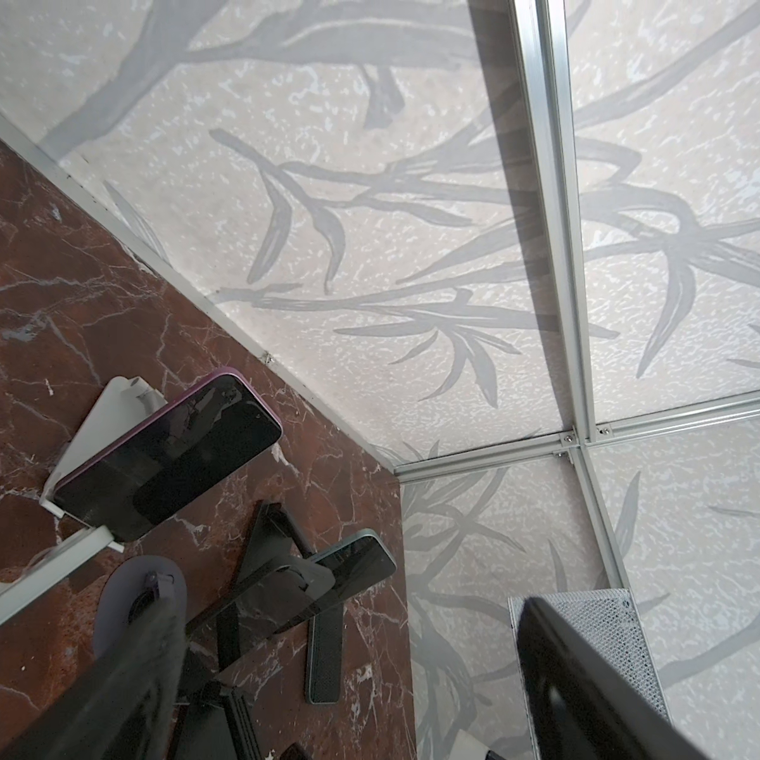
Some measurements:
> Camera distance of the purple phone (inches)? No need to be exact.
It's roughly 12 in from the lens.
> length the purple phone please
(Unit: inches) No need to be exact.
6 in or so.
